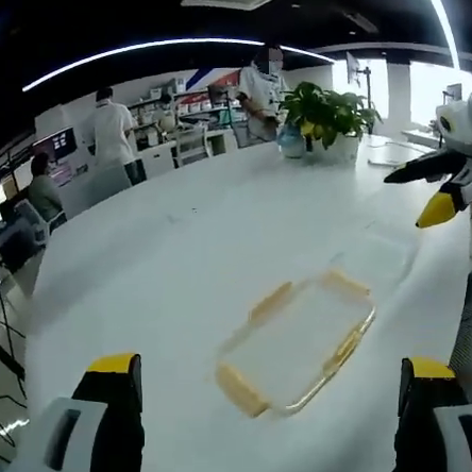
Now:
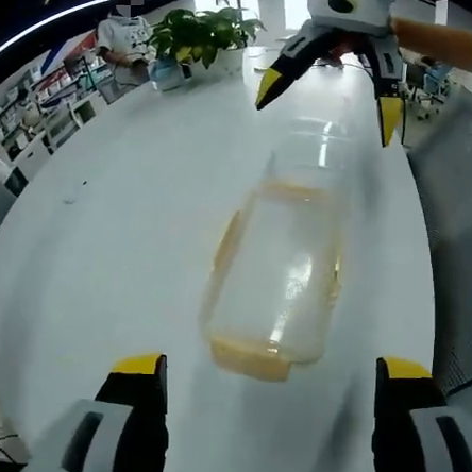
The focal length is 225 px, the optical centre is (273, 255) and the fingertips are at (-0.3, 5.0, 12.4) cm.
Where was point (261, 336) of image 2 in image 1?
[256, 377]
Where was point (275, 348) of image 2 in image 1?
[260, 388]
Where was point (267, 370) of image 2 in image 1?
[247, 402]
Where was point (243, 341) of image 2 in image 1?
[242, 375]
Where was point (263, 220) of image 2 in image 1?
[309, 300]
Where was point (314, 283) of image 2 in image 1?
[320, 358]
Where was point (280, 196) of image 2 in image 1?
[333, 285]
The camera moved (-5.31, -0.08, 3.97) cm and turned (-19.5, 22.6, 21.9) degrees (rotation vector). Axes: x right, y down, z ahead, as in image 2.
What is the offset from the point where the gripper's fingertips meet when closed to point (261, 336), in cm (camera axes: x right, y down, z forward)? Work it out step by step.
Match in image 1: (256, 377)
Lens distortion: too large to triangulate
Estimated depth ≈ 17.5 cm
Right of the camera ≈ -1.0 cm
Down from the camera ≈ 6.6 cm
Offset = (right, down, depth) - fingertips = (-1.0, 6.6, 17.5) - (-0.3, 5.0, 12.4) = (-0.7, 1.6, 5.1) cm
Between the fingers? no
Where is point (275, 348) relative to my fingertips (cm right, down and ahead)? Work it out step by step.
Match in image 1: (260, 388)
Lens distortion: too large to triangulate
Estimated depth ≈ 17.0 cm
Right of the camera ≈ 0.2 cm
Down from the camera ≈ 7.5 cm
Offset = (right, down, depth) - fingertips = (0.2, 7.5, 17.0) - (-0.3, 5.0, 12.4) = (0.5, 2.5, 4.6) cm
Between the fingers? no
